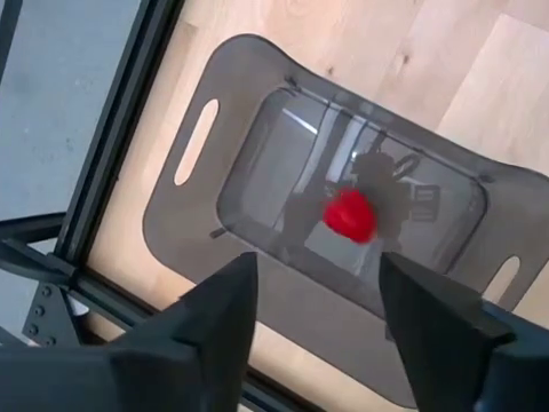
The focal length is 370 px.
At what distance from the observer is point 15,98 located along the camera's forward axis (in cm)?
115.7

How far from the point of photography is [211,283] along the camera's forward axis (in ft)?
0.273

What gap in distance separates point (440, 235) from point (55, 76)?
1.215 m

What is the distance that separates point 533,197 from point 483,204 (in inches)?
1.21

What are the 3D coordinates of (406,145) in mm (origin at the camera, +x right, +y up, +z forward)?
(90, 41, 250)

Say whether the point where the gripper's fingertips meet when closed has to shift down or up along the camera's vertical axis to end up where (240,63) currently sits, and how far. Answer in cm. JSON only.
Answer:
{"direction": "up", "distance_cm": 11.0}

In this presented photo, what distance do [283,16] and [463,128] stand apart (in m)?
0.146

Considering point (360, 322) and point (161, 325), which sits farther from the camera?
point (360, 322)

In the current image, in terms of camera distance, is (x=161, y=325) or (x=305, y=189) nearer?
(x=161, y=325)

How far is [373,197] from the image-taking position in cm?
26.0

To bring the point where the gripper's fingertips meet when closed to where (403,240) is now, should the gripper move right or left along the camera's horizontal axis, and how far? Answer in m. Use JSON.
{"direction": "right", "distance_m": 0.077}

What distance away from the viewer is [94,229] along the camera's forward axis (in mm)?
316

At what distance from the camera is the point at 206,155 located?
28.7 cm

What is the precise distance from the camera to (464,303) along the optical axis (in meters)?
0.070

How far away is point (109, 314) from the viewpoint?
31.5cm

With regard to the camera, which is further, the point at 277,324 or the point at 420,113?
the point at 277,324

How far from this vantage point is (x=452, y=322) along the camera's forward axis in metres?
0.067

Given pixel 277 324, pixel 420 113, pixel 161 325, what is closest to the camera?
pixel 161 325

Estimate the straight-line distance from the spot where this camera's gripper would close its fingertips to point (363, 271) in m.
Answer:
0.169

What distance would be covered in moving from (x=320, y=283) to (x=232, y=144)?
0.404 ft

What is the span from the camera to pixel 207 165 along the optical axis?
28.8cm

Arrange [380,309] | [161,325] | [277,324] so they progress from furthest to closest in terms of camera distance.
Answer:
[277,324] → [380,309] → [161,325]

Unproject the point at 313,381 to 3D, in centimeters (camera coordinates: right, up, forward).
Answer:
(3.1, -13.9, 29.0)

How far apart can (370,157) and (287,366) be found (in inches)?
6.92

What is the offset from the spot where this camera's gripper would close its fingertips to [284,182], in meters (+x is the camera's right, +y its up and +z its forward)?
(-0.007, 0.038, 0.166)

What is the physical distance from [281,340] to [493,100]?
229 mm

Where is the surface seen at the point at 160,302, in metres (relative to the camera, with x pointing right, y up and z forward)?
(-0.096, -0.082, 0.315)
